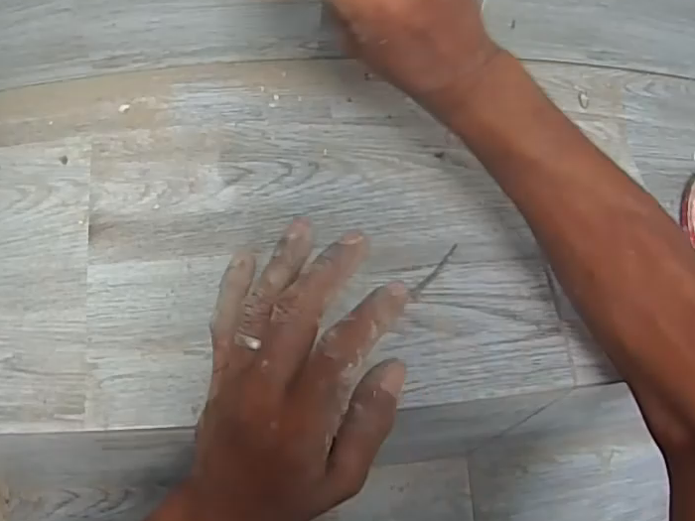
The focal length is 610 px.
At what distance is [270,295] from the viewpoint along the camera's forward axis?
266 mm

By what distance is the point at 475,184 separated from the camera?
0.409 m

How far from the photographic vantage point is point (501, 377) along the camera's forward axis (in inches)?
13.58

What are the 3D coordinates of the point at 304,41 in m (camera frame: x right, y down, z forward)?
(-0.024, -0.158, 0.425)

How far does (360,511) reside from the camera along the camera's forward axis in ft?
1.592

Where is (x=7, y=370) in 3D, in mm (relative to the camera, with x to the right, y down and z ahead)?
(-185, 61, 294)

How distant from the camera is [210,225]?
35.9cm

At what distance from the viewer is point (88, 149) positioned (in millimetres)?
372

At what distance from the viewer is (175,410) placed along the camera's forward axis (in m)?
0.303

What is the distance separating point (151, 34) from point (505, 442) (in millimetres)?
449

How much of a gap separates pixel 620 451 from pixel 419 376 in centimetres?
34.7

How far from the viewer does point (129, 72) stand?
0.409 metres

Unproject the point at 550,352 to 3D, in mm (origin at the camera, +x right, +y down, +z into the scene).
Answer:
(127, 52, 358)

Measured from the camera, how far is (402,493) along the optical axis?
49.7 centimetres

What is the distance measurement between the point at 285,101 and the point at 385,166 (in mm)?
84
